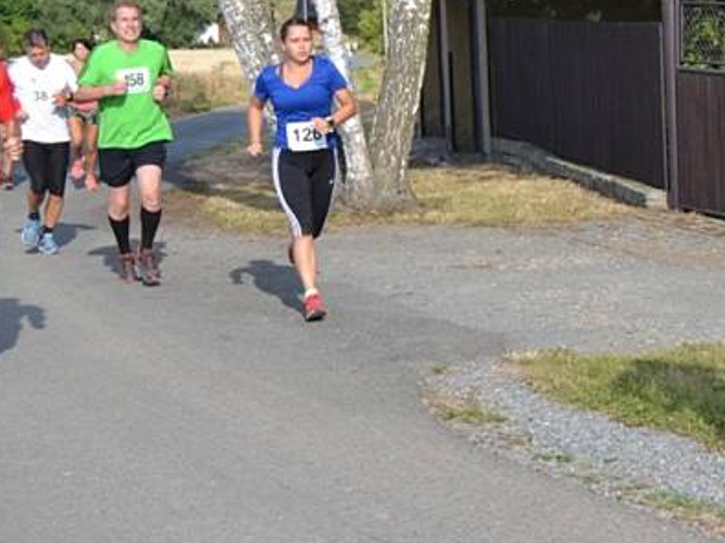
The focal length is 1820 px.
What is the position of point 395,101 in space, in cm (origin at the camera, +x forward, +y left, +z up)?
(1809, -33, 169)

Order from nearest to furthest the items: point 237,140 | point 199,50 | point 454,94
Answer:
point 454,94
point 237,140
point 199,50

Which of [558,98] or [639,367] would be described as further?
[558,98]

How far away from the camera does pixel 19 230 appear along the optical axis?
61.0ft

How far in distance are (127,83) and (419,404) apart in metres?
5.22

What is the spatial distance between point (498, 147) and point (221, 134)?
11375 millimetres

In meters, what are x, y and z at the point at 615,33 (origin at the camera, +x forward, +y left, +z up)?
(18.96, -2.65, 2.49)

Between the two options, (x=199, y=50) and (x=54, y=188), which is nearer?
(x=54, y=188)

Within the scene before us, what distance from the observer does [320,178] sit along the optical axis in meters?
11.9

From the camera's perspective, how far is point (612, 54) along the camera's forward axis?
19199 mm

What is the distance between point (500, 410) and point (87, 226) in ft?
34.7

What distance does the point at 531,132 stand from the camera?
22677mm

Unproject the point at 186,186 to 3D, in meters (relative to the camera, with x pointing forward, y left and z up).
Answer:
(22.97, 2.22, 1.08)

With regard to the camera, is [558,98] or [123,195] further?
[558,98]

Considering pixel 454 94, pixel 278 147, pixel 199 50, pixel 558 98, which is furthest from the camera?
pixel 199 50

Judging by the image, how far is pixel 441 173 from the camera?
74.4ft

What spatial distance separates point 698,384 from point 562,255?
5524 millimetres

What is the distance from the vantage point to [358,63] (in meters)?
55.9

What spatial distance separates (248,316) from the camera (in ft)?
39.5

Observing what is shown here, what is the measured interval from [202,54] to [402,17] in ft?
175

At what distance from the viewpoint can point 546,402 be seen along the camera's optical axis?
29.1 feet

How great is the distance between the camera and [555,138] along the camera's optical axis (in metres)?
21.5

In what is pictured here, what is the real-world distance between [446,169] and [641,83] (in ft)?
17.6
